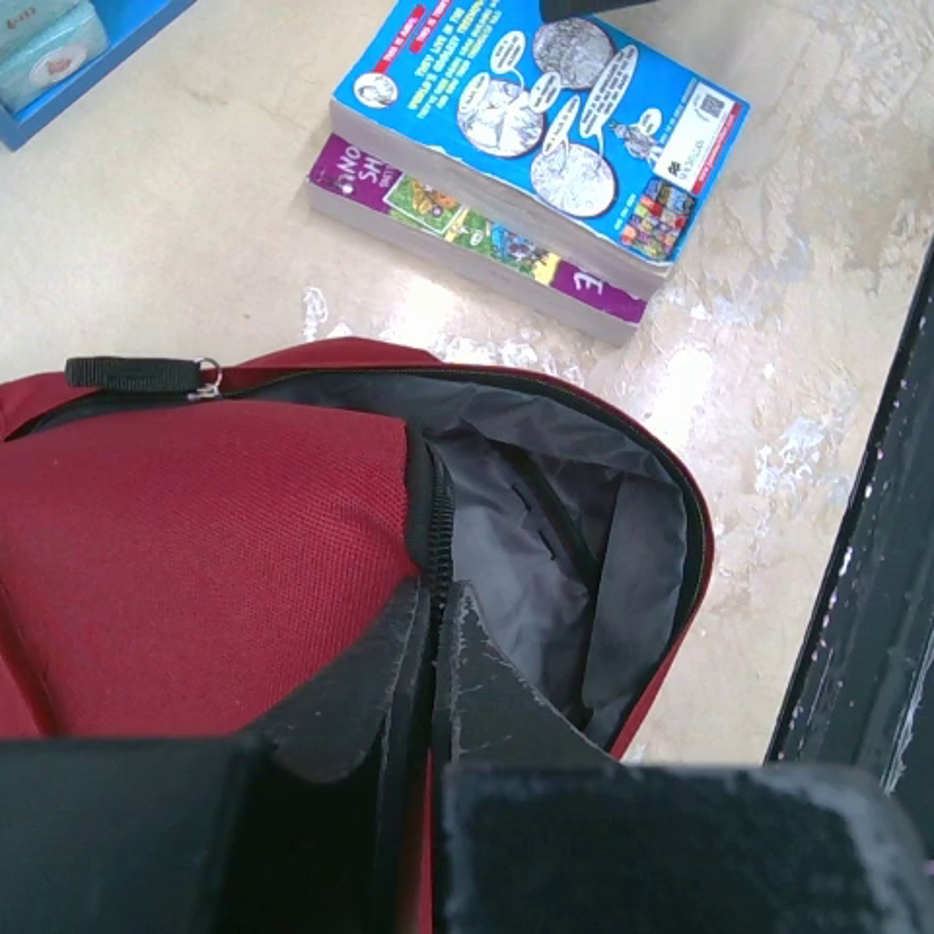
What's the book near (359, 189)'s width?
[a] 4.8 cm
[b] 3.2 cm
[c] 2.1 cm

[b]

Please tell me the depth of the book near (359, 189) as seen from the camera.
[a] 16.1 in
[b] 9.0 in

[a]

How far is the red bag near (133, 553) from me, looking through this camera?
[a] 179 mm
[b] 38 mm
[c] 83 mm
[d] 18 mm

[a]

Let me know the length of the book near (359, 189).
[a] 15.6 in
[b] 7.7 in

[b]

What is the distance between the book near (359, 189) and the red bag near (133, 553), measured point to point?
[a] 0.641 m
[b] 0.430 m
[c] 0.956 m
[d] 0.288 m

[d]

